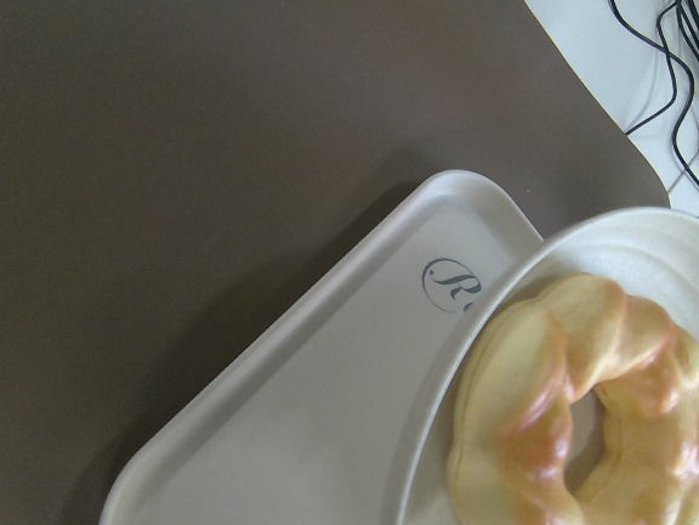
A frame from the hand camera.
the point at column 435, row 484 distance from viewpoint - 16.3 cm.
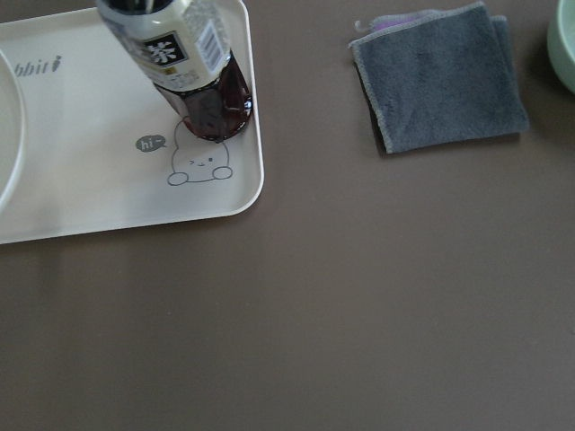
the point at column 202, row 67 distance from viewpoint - 26.2 cm.
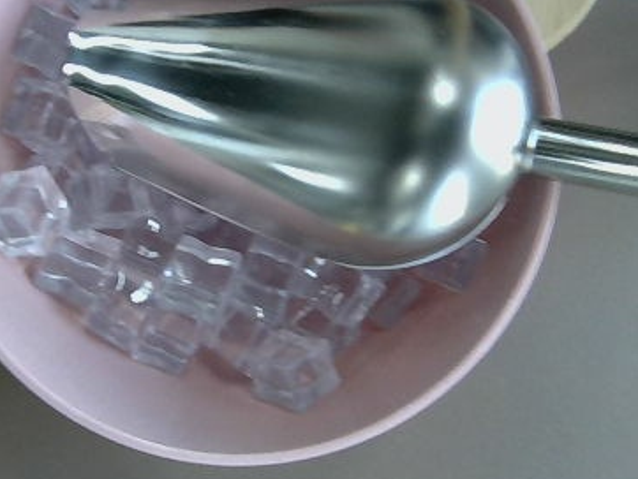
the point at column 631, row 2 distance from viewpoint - 38.1 cm.
